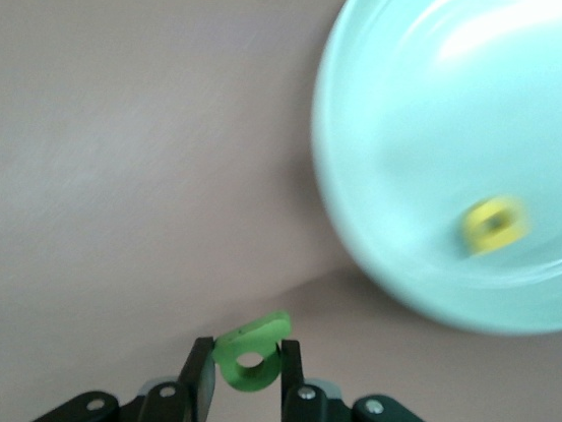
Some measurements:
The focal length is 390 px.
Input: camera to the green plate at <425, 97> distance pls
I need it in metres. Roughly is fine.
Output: 0.19 metres
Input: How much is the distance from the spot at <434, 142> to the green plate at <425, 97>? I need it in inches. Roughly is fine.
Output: 1 inch
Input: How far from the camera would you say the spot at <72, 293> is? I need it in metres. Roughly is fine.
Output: 0.22 metres
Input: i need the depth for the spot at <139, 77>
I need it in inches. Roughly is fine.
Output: 8 inches
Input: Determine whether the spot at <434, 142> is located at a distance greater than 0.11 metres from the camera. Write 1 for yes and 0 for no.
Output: 1
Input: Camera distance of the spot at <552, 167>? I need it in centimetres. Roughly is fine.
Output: 19 centimetres
